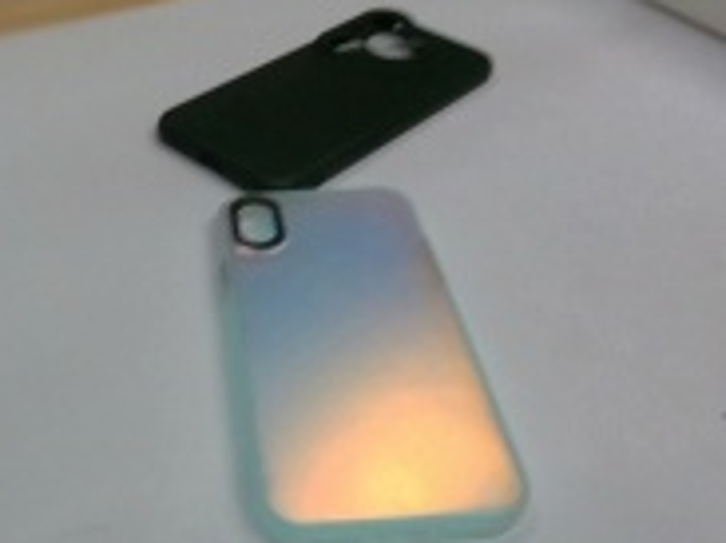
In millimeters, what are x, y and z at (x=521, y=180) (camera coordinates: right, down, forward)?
(65, -39, 371)

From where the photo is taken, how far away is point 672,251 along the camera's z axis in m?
0.347

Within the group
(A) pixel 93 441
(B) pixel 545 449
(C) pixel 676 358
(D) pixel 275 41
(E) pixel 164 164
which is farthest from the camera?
(D) pixel 275 41

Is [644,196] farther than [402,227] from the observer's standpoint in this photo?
Yes

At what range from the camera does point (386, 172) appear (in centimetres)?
36.6

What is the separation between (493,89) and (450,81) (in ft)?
0.093

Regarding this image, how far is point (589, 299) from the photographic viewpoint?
320mm

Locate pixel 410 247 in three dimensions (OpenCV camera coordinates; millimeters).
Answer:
(16, -9, 320)

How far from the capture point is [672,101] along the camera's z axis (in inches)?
17.27

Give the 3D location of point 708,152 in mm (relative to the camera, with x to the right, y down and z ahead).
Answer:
(151, -54, 406)

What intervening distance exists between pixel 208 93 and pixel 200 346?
0.483 ft

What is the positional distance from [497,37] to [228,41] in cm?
14.6

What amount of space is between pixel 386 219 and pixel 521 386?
81 mm

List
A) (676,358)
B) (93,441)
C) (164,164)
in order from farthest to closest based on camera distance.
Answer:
(164,164)
(676,358)
(93,441)

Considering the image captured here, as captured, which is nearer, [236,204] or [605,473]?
[605,473]

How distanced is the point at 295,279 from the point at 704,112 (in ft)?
0.791

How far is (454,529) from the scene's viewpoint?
0.238 m

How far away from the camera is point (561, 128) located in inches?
16.08

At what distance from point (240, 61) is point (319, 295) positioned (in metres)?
0.181

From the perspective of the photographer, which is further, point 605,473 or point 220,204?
point 220,204

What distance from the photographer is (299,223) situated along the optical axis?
0.318 m

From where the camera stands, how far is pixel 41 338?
10.67 inches

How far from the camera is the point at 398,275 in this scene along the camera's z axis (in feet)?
1.009
